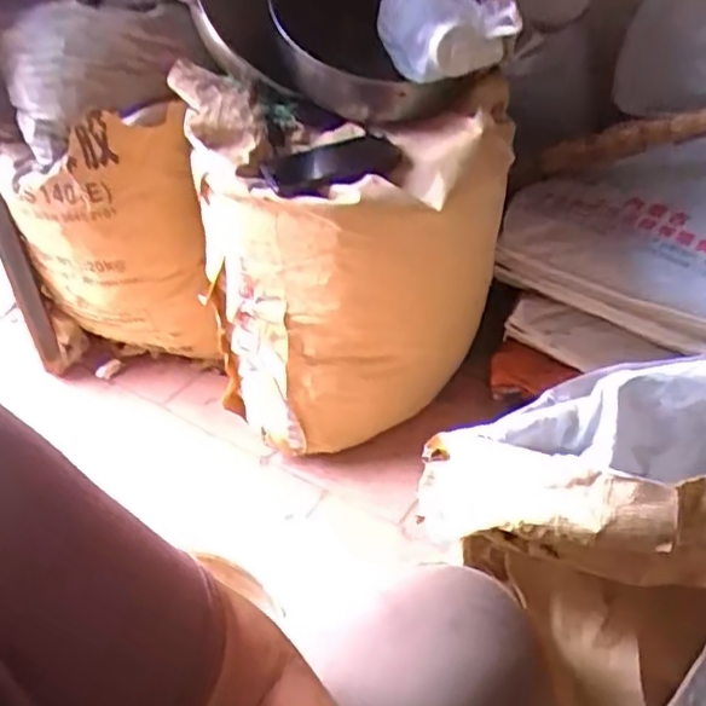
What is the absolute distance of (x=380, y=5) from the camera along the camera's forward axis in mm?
784

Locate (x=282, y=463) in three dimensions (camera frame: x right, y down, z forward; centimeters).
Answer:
(-10.4, 16.2, 109.9)

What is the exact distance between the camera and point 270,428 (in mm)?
1065

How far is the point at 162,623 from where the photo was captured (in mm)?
323

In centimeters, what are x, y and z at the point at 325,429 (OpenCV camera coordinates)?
(-3.8, 10.7, 103.9)

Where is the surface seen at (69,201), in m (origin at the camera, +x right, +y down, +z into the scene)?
(-0.347, -0.186, 0.916)

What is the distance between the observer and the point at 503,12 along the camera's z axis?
693 mm

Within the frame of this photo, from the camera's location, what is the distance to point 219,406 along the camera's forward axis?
1.138 meters

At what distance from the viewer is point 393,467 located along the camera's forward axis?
41.83 inches

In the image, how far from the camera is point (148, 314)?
107.5 centimetres

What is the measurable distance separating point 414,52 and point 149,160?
1.070ft

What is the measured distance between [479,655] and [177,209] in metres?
0.681

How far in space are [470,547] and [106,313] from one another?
746 millimetres

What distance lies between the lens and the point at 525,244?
1008 mm

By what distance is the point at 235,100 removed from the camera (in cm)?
80.5

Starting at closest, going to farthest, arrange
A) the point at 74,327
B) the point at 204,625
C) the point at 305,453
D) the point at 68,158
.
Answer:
the point at 204,625
the point at 68,158
the point at 305,453
the point at 74,327

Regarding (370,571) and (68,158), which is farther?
(370,571)

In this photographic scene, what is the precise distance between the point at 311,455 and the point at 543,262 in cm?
42.2

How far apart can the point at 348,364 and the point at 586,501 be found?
1.880ft

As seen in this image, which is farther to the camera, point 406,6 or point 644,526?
point 406,6

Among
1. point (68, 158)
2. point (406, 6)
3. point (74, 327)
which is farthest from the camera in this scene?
point (74, 327)

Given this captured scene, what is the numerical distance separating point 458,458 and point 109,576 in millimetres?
296
